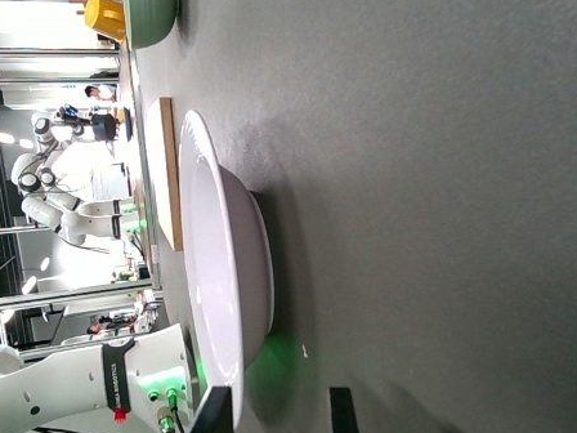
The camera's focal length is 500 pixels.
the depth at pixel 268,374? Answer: 13.8 inches
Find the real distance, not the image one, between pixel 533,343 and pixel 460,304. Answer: 1.0 inches
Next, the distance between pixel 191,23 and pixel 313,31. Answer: 13.0 inches
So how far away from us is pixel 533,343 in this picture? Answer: 4.4 inches
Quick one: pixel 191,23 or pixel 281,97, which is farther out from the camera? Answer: Pixel 191,23
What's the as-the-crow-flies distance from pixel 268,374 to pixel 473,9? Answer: 11.2 inches
